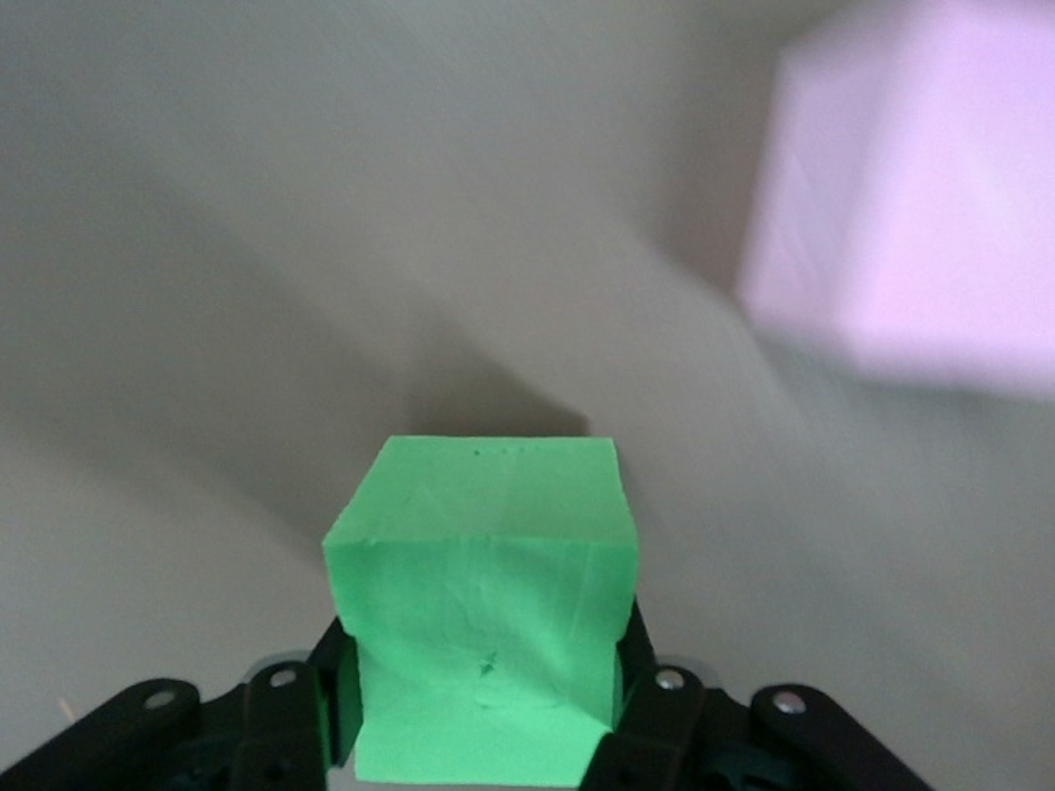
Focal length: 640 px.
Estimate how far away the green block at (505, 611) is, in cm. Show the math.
Real span ≈ 5.8 cm
Edge pixels: (336, 610), (628, 612)
Apparent span = √((628 − 336)² + (612 − 610)²) = 292 px
Distance = focal length × real span ÷ apparent span = 640 × 5.8 ÷ 292 = 12.7 cm
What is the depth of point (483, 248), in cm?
17.3
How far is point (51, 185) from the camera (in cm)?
16.8
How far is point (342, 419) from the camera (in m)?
0.19
